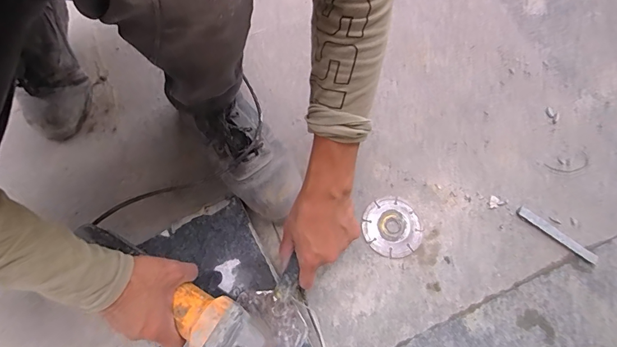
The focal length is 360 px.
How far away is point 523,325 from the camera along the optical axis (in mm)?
557

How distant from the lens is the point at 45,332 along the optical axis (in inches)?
20.99

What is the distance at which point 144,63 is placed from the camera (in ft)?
2.23

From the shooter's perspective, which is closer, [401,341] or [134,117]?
[401,341]

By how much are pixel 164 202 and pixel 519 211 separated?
0.59 metres

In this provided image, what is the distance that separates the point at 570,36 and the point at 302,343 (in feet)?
2.57

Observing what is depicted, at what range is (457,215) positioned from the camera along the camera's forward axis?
0.61 meters

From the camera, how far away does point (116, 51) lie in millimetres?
693

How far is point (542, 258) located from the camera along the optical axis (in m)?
0.59

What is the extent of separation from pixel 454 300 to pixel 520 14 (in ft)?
1.95

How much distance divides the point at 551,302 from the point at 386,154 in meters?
0.35

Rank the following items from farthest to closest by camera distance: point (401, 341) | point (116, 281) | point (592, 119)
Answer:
1. point (592, 119)
2. point (401, 341)
3. point (116, 281)

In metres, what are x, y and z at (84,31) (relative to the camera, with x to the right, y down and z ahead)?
(-0.437, -0.276, 0.705)

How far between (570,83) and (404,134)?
35.3 centimetres

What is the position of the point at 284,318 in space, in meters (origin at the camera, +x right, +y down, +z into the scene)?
(-0.035, 0.210, 0.525)

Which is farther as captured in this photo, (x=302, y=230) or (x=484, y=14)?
(x=484, y=14)

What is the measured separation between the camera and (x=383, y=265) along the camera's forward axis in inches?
22.61

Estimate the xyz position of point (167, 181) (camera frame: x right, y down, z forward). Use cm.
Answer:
(-23.6, 1.4, 60.6)

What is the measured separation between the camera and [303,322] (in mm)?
524

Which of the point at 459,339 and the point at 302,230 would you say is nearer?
the point at 302,230

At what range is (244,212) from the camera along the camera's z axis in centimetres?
57.9

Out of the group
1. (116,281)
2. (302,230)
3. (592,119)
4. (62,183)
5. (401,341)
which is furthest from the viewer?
(592,119)

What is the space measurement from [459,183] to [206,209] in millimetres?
427
